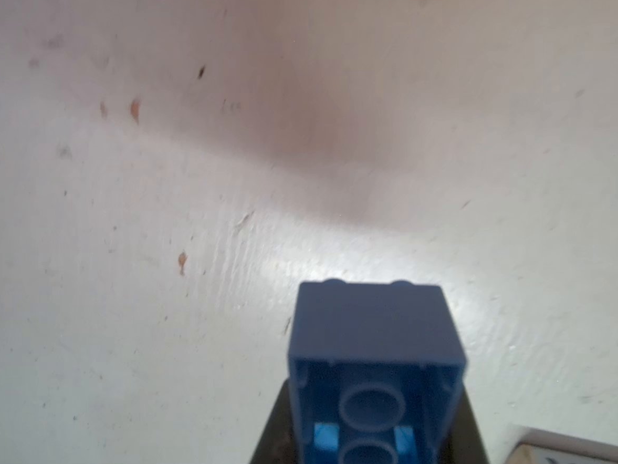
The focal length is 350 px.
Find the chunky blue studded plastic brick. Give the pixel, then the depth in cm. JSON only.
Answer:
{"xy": [374, 328], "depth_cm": 6.8}

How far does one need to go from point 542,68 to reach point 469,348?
12.4 cm

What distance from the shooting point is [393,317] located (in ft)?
0.23

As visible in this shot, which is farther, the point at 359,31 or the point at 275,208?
the point at 275,208

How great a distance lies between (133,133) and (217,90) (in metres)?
0.04

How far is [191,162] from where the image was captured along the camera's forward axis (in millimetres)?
147

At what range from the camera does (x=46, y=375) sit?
0.631 ft

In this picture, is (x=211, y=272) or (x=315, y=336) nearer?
(x=315, y=336)

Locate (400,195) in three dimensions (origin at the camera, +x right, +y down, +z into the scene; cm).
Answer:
(4.0, -1.5, 14.8)

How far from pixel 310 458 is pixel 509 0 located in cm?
14.8

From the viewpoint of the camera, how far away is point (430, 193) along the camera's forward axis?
147 millimetres

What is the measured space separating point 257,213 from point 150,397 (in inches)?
4.42

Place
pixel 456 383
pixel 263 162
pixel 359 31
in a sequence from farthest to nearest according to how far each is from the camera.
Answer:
pixel 263 162
pixel 359 31
pixel 456 383

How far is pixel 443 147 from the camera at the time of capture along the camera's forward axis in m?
0.14

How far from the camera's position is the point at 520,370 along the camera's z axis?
181mm

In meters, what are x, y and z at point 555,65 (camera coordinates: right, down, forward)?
(0.094, -0.059, 0.125)

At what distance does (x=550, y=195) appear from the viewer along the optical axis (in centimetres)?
14.5

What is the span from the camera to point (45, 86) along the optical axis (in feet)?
0.45
